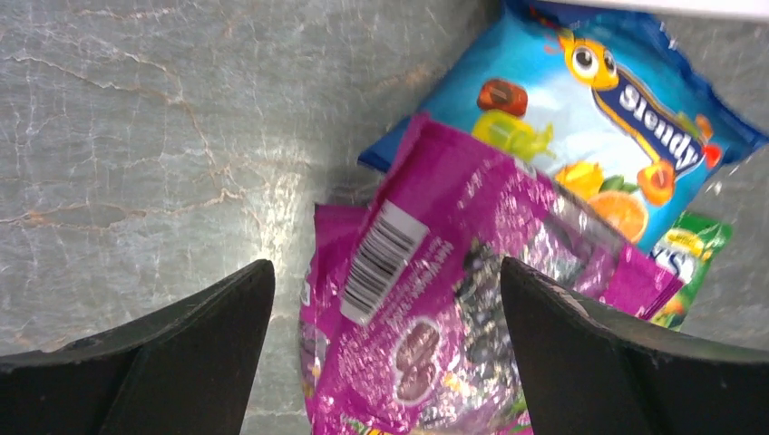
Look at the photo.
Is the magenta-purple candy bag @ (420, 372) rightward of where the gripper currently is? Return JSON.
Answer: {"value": true}
